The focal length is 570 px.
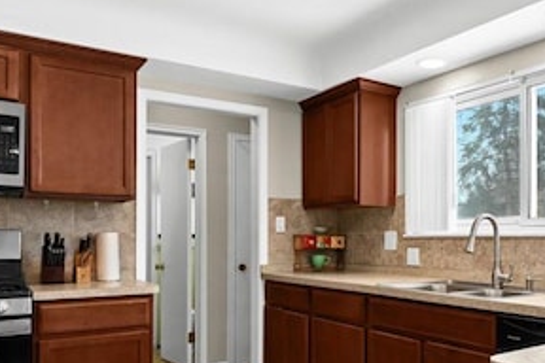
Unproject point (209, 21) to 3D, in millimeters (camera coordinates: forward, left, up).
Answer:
(3718, 347, 959)

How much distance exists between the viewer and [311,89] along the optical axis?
4084 mm

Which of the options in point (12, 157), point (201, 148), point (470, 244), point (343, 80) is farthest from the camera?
point (201, 148)

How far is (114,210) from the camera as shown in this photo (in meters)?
3.74

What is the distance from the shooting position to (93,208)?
370cm

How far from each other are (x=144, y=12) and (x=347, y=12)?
1161 millimetres

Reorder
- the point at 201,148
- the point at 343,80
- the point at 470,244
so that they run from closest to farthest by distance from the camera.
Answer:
the point at 470,244
the point at 343,80
the point at 201,148

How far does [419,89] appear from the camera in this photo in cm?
373

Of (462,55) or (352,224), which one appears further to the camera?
(352,224)

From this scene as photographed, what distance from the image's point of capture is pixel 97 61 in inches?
136

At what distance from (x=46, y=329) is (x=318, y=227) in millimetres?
2020

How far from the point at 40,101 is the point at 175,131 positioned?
1.65 meters

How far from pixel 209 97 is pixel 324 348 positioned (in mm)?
1894

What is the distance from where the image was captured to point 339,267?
4.32m

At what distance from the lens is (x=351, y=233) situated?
170 inches

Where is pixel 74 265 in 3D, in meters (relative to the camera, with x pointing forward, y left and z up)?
(3.55, 1.09, -0.50)

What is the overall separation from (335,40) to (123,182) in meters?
1.63

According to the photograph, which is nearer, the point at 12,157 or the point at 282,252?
the point at 12,157

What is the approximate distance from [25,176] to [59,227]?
1.53 ft

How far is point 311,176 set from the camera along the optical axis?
426cm

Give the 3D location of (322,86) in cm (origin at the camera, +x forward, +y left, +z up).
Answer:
(407, -37, 66)

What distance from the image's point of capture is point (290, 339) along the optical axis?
3705mm
